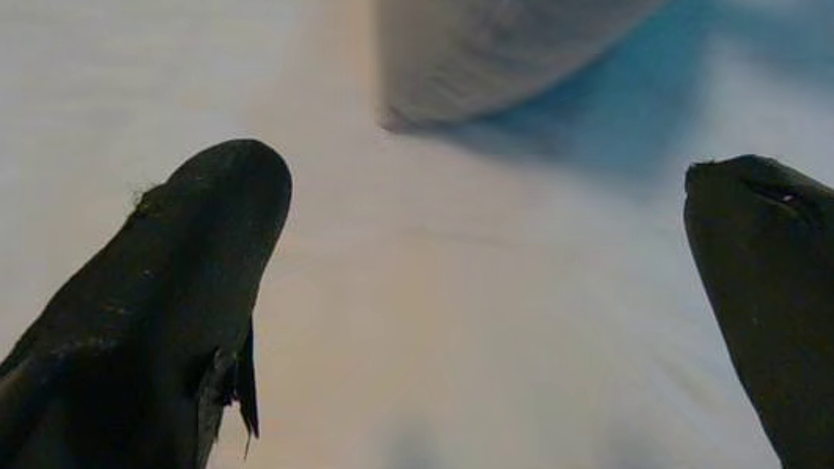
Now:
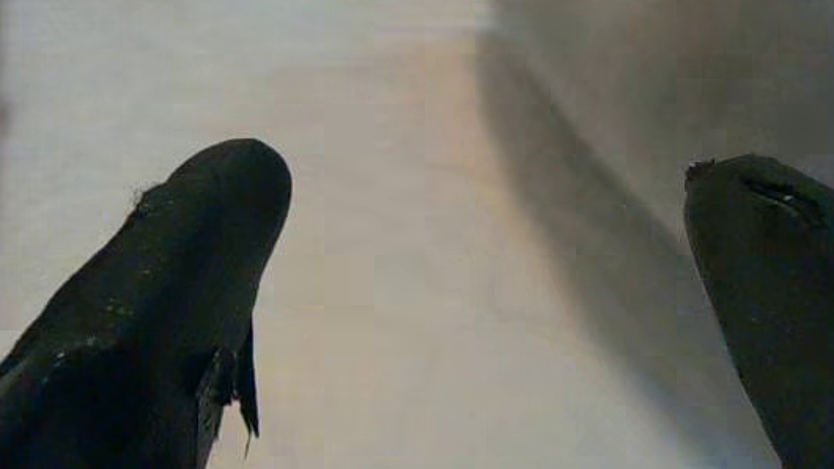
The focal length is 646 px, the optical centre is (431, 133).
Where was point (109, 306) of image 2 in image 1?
on the gripper
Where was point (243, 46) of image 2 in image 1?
[136, 1]
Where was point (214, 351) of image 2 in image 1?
on the gripper
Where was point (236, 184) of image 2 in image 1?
on the gripper
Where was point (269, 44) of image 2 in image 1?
out of view
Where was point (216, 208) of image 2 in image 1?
on the gripper
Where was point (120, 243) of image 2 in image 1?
on the gripper
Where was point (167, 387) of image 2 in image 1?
on the gripper
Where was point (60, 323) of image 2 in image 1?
on the gripper
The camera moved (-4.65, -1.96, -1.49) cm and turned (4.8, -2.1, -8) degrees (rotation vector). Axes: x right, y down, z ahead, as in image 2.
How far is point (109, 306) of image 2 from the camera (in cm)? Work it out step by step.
Match in image 1: it moves with the camera, so can't triangulate
Estimated depth ≈ 6.2 cm
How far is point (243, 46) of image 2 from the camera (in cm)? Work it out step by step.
Match in image 1: (136, 1)
Lens distortion: small
Without the rotation = (136, 1) rotated by (-4.8, 2.1, 8) degrees = (185, 21)
Parallax in x = 185 - 243 = -58 px
Pixels from centre = 185 - 431 = -246 px
Depth = (focal length × move right - pixels from centre × move ahead) / parallax = (646 × (-4.65) - (-246) × (-1.49)) / (-58) = (-3003.9 - 366.54) / (-58) = -3370.44 / (-58) = 58.1 cm
